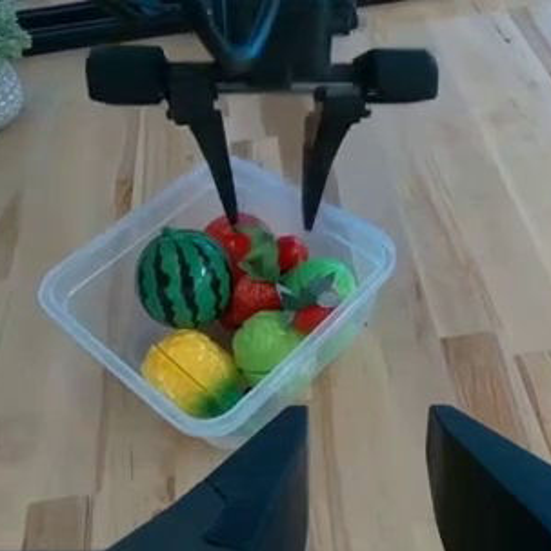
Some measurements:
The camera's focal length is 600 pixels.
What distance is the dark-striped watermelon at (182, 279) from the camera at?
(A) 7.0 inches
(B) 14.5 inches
B

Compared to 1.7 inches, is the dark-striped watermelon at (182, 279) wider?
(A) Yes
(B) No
A

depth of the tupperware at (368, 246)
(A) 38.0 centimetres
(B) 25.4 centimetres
A

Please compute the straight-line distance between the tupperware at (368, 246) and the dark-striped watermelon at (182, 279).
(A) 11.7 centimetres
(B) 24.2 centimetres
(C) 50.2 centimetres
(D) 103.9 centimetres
A

